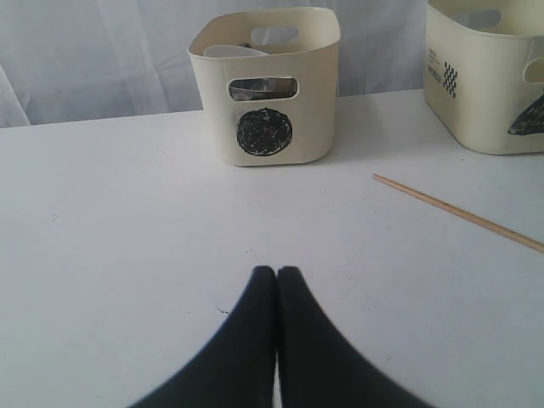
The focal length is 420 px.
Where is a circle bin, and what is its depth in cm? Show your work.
Pixel: (284, 127)
Edge pixels: (200, 93), (336, 82)
Size in pixels = √((336 - 200)² + (93 - 82)²) = 136 px
True size ≈ 15.6 cm
Depth = focal length × true size / size in pixels = 420 × 15.6 / 136 = 48.2 cm
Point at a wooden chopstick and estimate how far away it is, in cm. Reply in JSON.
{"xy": [494, 227], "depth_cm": 39.4}
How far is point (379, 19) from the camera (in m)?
0.711
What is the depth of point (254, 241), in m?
0.407
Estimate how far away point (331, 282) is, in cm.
35.1
